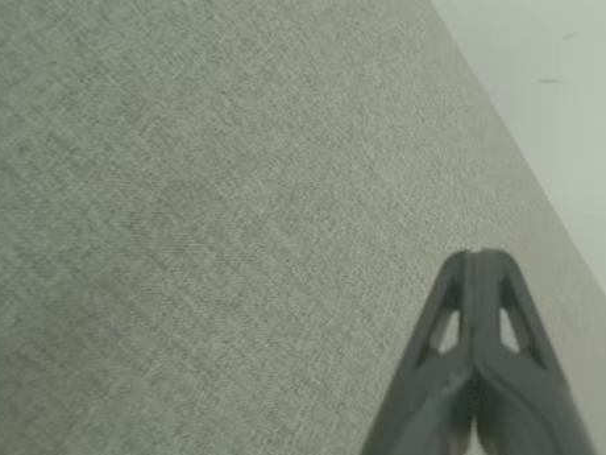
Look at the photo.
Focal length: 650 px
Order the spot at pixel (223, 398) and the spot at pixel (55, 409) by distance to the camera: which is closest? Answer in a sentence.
Measured from the camera, the closer of the spot at pixel (223, 398) and the spot at pixel (55, 409) is the spot at pixel (55, 409).
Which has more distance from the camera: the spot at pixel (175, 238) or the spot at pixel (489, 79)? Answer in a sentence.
Of the spot at pixel (489, 79) and the spot at pixel (175, 238), the one sitting further away is the spot at pixel (489, 79).
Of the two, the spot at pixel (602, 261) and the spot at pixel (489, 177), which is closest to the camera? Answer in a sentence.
Looking at the spot at pixel (602, 261) and the spot at pixel (489, 177), the camera sits closer to the spot at pixel (489, 177).
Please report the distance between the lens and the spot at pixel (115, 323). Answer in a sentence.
The z-distance from the camera to the spot at pixel (115, 323) is 157 mm.
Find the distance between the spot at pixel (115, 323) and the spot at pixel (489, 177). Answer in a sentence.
A string stretched from the spot at pixel (115, 323) to the spot at pixel (489, 177) would measure 229 mm.
